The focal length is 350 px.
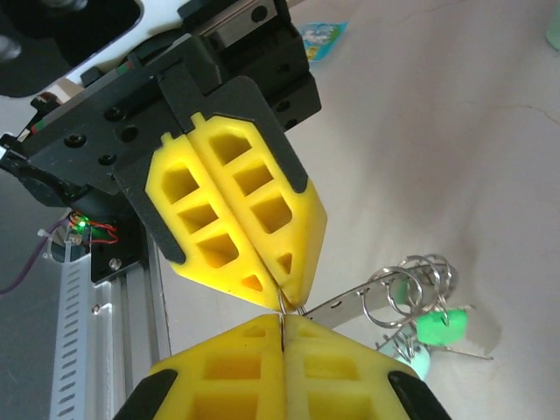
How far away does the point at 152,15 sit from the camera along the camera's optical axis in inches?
4.53

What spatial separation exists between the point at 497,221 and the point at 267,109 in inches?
10.26

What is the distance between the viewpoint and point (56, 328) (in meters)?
0.374

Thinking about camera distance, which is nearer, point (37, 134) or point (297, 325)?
point (297, 325)

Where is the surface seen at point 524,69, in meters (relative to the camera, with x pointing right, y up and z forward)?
(0.256, 0.146, 0.354)

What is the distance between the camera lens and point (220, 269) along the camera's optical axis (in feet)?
0.341

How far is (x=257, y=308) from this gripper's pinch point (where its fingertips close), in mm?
224

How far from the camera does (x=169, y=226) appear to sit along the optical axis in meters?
0.105

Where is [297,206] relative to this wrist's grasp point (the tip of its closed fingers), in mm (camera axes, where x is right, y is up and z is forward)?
(4, 35, 8)

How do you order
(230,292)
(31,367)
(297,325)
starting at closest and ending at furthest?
(297,325) < (230,292) < (31,367)

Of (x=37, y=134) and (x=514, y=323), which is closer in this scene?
(x=37, y=134)

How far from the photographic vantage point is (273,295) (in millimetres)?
103

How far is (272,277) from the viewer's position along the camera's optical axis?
10.5cm

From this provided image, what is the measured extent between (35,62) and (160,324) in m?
0.293

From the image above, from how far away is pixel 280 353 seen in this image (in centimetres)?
6.9

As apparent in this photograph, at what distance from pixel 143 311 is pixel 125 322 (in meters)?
0.023

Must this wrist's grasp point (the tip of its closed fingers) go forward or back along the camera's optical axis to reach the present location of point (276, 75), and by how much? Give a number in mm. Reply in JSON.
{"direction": "forward", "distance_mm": 43}

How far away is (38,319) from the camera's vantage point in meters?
0.391

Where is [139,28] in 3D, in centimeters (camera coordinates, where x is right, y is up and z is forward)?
(-4.7, 6.2, 11.6)

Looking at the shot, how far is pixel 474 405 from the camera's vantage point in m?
0.224

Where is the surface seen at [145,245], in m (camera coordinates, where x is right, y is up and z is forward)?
(-0.151, -0.040, 0.391)

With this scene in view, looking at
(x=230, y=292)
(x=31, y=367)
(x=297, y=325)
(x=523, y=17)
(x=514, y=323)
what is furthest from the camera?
(x=523, y=17)

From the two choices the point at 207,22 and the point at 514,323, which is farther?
the point at 514,323

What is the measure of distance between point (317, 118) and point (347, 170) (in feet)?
0.307

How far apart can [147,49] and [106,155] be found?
41 mm

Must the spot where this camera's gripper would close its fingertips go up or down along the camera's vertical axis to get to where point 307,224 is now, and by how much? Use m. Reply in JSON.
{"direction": "up", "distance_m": 0.029}

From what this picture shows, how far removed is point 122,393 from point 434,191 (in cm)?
33.9
